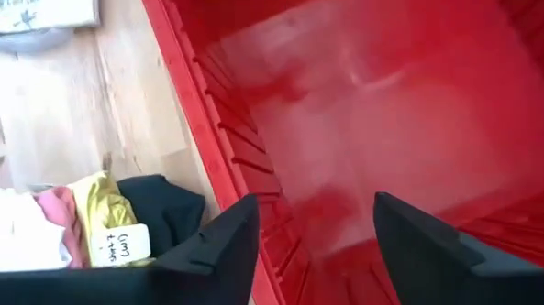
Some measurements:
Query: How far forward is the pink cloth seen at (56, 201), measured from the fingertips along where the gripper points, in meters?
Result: The remaining forward travel before the fingers are even with the pink cloth seen at (56, 201) is 0.15m.
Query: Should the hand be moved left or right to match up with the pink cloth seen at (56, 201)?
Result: In this image, the pink cloth seen at (56, 201) sits on the gripper's left.
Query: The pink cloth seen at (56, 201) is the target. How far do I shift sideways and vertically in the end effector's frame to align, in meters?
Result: The alignment correction needed for the pink cloth seen at (56, 201) in the end effector's frame is 0.24m left and 0.08m down.
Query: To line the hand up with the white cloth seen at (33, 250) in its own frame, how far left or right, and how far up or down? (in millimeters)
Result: The in-plane displacement from the gripper axis to the white cloth seen at (33, 250) amounts to 238mm left and 108mm down.
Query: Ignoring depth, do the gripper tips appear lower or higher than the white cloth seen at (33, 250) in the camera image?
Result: The gripper tips are higher in the camera image.
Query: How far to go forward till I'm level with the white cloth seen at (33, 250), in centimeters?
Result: The forward offset of the white cloth seen at (33, 250) from the gripper's fingertips along the gripper's pointing direction is 12cm.
